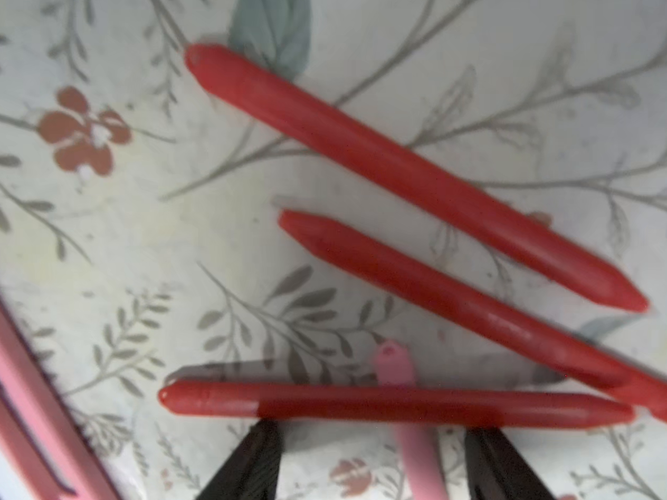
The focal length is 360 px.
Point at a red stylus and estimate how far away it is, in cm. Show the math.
Pixel: (398, 405)
Edges: (158, 396), (634, 413)
Apparent span = sqrt((634 - 158)^2 + (413 - 396)^2) = 476 px
Actual span: about 12.4 cm
Depth = focal length * actual span / apparent span = 360 * 12.4 / 476 = 9.4 cm
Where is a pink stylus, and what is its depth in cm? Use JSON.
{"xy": [418, 472], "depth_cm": 9.8}
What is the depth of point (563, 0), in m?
0.072
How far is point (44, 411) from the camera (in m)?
0.089
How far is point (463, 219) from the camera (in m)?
0.080
